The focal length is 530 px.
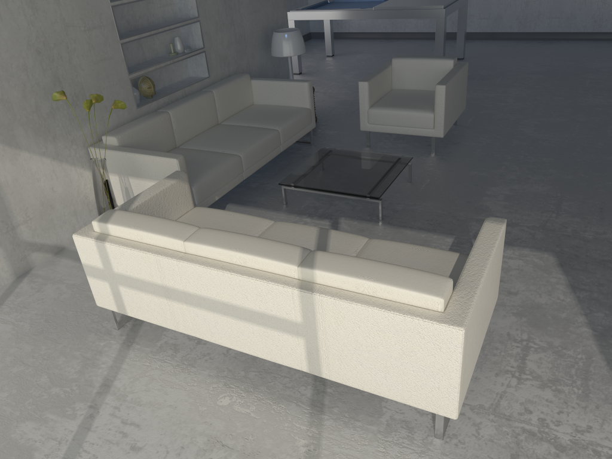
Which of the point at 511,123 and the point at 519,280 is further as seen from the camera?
the point at 511,123

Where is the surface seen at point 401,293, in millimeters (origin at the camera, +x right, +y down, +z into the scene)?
(337, 227, 1876)

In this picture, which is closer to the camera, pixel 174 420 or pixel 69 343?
pixel 174 420

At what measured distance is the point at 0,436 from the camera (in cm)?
228

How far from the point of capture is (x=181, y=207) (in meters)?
3.12

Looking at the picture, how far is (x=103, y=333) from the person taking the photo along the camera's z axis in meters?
2.83

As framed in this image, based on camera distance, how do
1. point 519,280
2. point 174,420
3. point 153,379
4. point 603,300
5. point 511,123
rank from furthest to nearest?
point 511,123, point 519,280, point 603,300, point 153,379, point 174,420

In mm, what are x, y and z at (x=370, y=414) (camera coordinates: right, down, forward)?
(270, 772, 2211)

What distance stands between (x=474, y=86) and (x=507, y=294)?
3974 millimetres

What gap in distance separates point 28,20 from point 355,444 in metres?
3.01

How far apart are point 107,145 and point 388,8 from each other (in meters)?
4.17

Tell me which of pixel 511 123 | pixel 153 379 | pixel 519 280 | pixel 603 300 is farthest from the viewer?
pixel 511 123

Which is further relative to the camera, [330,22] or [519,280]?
[330,22]

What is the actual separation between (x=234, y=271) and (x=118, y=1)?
259 centimetres

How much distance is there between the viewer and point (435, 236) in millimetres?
3376

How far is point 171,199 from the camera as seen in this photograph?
3.04 m

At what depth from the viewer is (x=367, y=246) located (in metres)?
2.65

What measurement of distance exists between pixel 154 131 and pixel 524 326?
283 cm

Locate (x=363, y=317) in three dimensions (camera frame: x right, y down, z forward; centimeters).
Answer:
(21, 32, 192)

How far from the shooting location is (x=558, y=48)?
24.2 ft

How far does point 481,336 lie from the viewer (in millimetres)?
2201

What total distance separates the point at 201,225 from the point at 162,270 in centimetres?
65

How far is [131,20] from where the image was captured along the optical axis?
4139 millimetres
